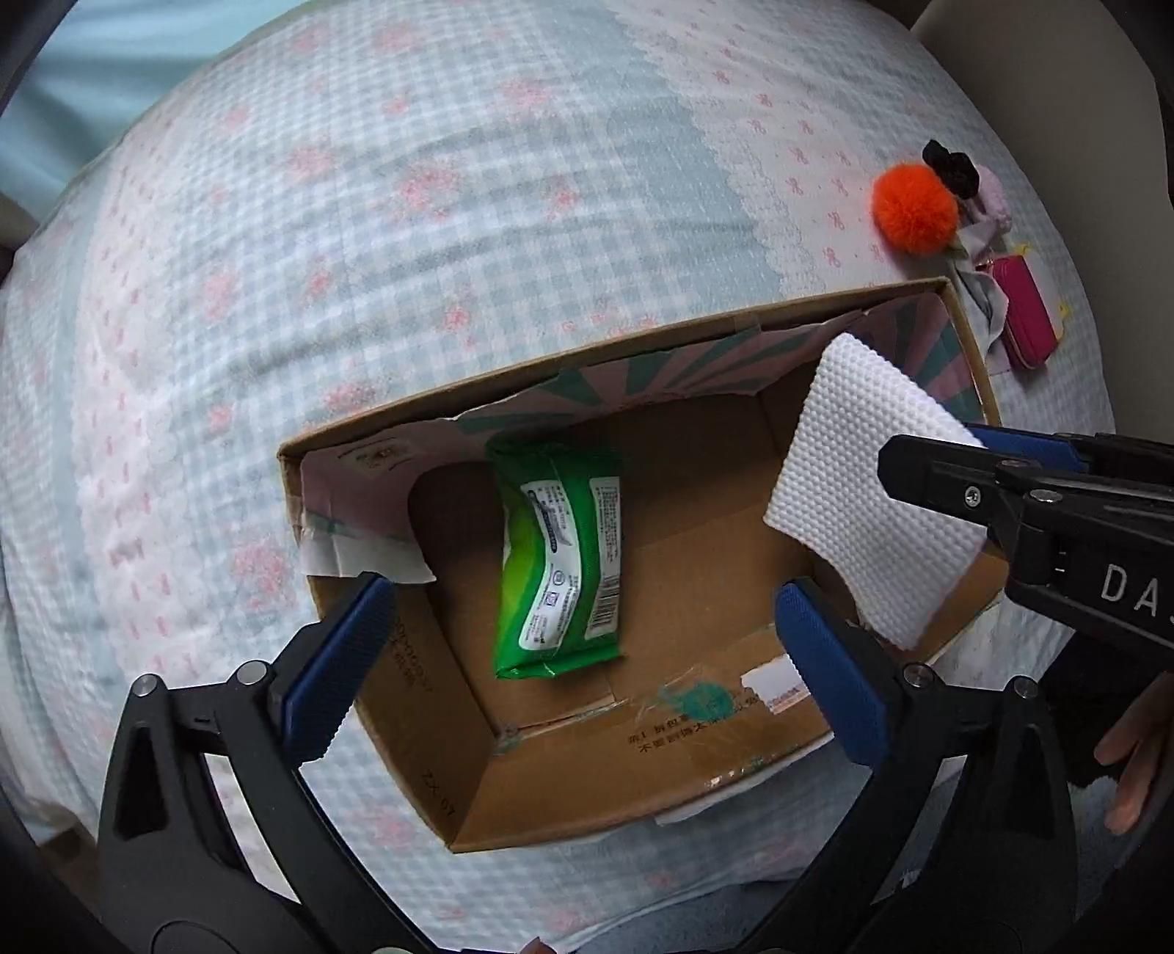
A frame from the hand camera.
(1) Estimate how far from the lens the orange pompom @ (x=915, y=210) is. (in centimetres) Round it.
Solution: 23 cm.
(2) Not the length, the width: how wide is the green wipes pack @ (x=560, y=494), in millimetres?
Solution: 54 mm.
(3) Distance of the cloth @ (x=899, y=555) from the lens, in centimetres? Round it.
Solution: 14 cm.
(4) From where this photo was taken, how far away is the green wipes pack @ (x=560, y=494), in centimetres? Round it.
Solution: 20 cm.
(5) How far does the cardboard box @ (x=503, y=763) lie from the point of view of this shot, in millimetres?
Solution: 181 mm.
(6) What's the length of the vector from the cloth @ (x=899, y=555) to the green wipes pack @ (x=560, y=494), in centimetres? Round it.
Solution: 15 cm.
